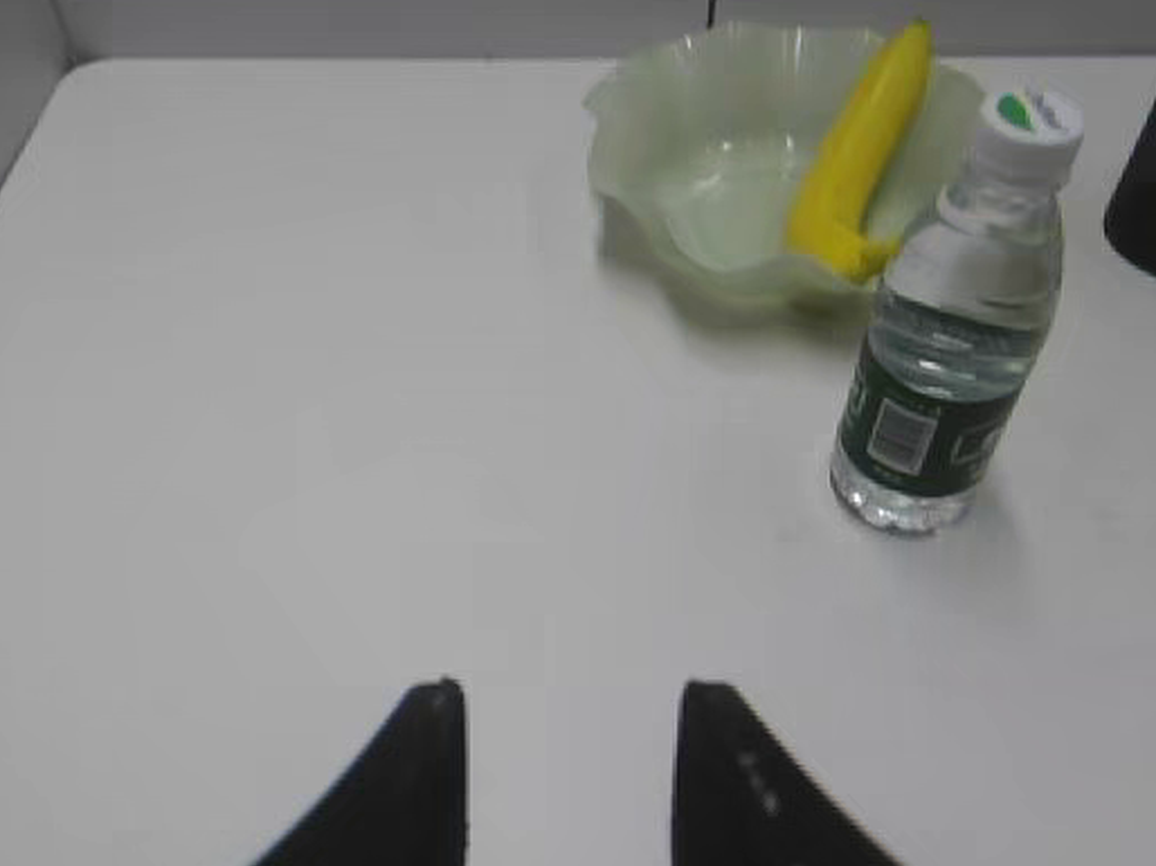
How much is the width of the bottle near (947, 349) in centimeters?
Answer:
The bottle near (947, 349) has a width of 5.8 cm.
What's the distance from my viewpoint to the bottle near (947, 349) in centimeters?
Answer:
In camera coordinates, the bottle near (947, 349) has a depth of 37.8 cm.
